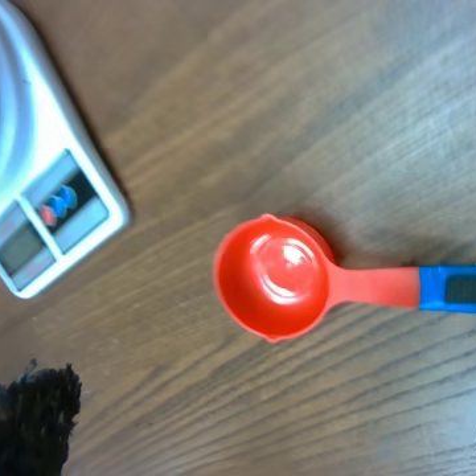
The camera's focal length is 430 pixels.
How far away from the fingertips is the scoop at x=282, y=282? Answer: 14.5 cm
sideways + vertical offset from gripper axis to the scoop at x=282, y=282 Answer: Left: 0.4 cm; down: 5.2 cm
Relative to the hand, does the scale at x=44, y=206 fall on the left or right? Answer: Left
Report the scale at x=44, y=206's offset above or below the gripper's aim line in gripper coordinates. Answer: Down: 3.9 cm
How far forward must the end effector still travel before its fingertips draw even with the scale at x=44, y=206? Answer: 22.0 cm
